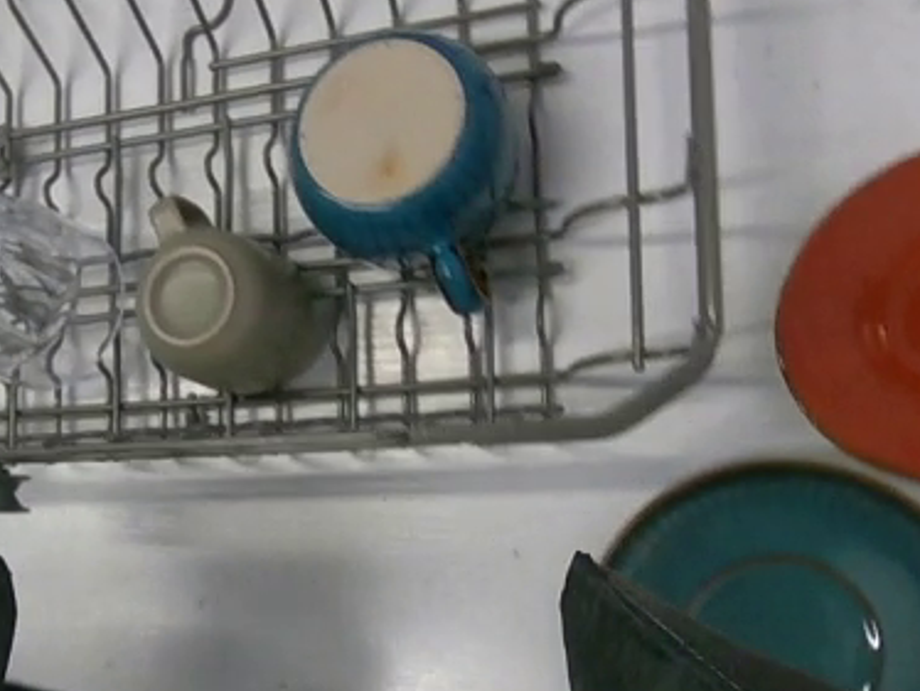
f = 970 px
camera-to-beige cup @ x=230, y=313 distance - 37.1 centimeters
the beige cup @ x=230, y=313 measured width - 7.7 centimeters
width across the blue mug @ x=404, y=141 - 8.2 centimeters
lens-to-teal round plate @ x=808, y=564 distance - 35.5 centimeters
